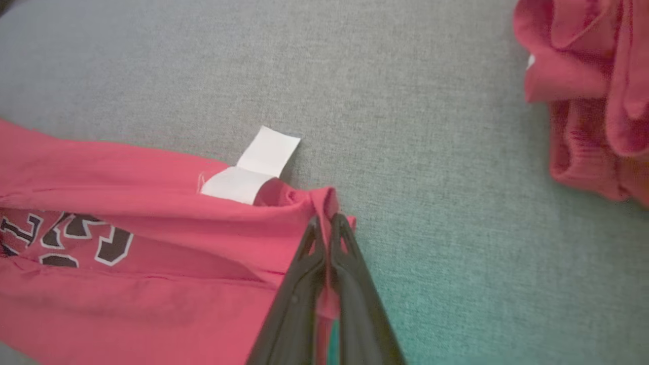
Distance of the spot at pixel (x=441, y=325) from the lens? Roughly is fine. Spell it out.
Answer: twelve centimetres
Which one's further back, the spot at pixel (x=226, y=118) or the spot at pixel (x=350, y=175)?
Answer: the spot at pixel (x=226, y=118)
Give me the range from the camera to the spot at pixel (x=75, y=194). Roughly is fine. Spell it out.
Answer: fifteen centimetres
